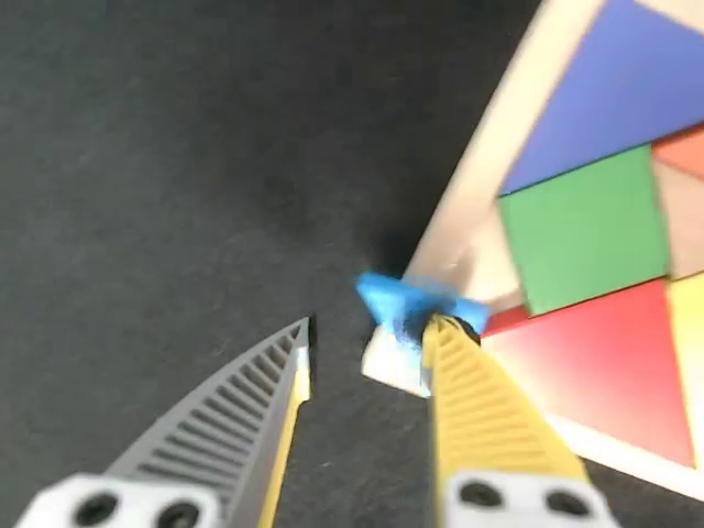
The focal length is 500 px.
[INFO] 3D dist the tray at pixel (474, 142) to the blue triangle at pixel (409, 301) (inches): 1.6
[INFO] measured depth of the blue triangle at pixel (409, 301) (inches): 4.9
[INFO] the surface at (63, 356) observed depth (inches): 5.9
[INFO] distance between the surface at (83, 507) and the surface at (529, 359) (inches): 4.3
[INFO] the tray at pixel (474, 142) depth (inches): 4.7
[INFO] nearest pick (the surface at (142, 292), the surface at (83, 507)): surface at (83, 507)
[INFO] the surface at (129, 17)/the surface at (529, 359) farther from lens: surface at (529, 359)
